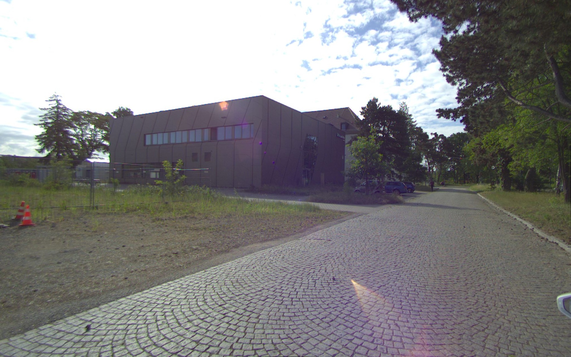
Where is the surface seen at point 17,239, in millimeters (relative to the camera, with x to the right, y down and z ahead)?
(-5821, 1224, 6300)

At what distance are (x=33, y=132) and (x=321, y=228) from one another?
100299 millimetres

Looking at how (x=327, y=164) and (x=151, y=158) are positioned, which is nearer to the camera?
(x=151, y=158)

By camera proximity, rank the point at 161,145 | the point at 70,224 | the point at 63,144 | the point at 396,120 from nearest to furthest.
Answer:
the point at 70,224, the point at 161,145, the point at 396,120, the point at 63,144

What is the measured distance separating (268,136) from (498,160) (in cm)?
2611

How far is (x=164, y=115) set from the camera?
4005 cm

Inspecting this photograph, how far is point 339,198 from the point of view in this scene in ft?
62.6

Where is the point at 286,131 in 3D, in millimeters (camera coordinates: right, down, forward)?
(-193, -5950, 36925)

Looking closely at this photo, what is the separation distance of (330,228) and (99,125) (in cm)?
8961

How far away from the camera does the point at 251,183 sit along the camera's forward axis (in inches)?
1098

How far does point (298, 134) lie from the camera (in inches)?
1559

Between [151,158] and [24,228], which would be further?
[151,158]

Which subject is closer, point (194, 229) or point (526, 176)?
point (194, 229)

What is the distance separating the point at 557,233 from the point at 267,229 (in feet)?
25.2

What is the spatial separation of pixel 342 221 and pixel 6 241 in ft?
28.8

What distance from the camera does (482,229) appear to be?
9.21 m

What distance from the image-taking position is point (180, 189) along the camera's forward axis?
17575 millimetres

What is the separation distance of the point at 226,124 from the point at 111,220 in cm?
2705

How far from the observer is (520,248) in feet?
21.8

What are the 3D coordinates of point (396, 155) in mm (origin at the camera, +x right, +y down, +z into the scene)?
(21984, -4954, 59334)

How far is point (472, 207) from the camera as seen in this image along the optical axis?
53.7 ft

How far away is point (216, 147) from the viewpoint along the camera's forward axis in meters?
35.6

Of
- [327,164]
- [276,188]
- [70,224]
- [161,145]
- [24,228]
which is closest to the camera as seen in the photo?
[24,228]
